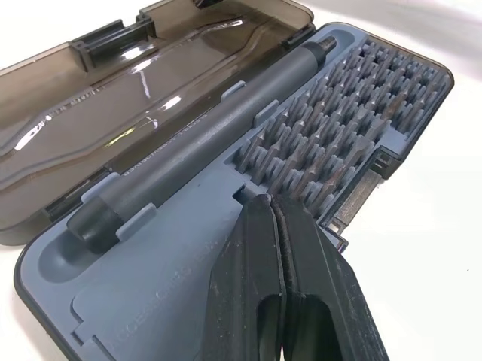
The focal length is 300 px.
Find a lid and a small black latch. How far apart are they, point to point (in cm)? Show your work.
Lid: pixel (91, 104), depth ≈ 15.9 cm
Small black latch: pixel (108, 41), depth ≈ 16.9 cm
Difference across the image ≈ 4.0 cm
Depth difference = 16.9 − 15.9 = 1.0 cm
Total distance = √(difference across the image² + depth difference²) = √(4.0² + 1.0²) = 4.1 cm
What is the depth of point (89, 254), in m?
0.109
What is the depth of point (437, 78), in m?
0.171
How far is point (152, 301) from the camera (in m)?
0.096
